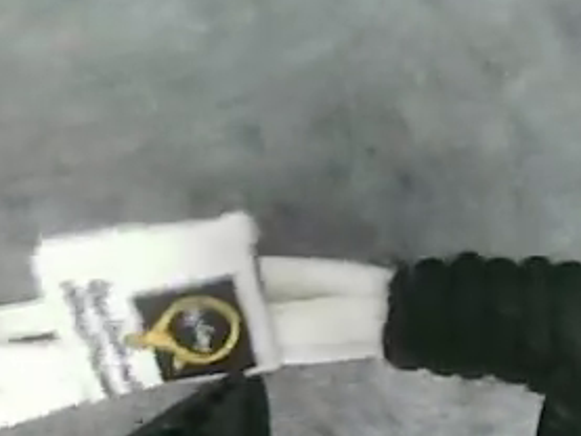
- camera range to point (393,330): 0.13 meters
- range offset point (166,393) behind point (504,57): 0.04 meters
- point (22,430) camera depth: 0.17 meters
- point (563,200) observed depth: 0.13 meters
- point (256,216) depth value: 0.14 meters
